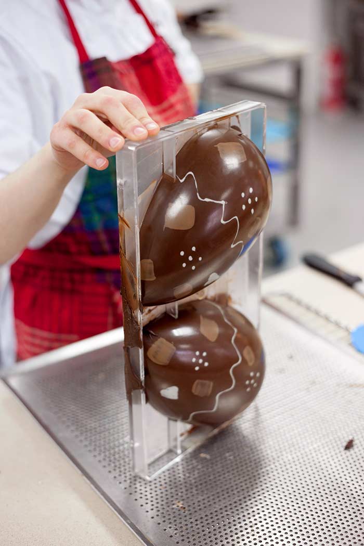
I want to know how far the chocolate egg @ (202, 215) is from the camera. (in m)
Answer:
0.99 m
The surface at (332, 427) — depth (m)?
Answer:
1.16 m
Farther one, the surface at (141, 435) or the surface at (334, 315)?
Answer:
the surface at (334, 315)
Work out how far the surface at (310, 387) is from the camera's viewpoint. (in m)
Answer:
1.23 m
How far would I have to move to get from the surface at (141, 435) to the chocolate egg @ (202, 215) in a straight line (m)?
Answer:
0.26 m
